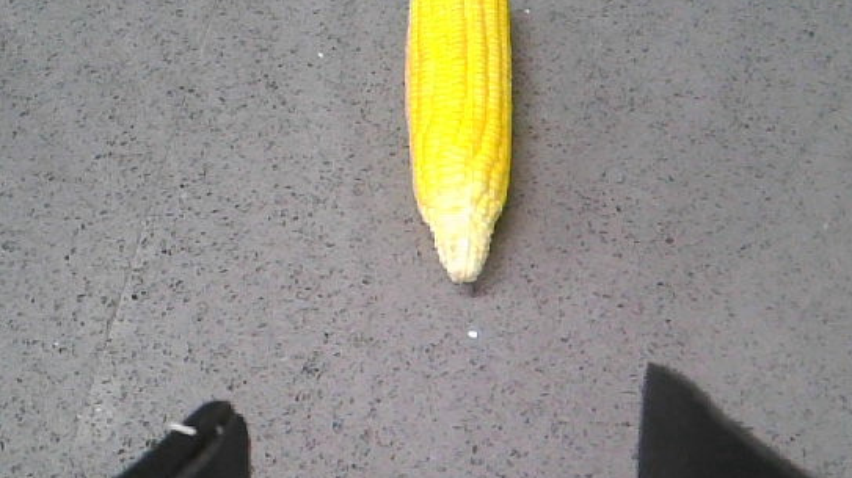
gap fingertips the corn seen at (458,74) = 25.2 cm
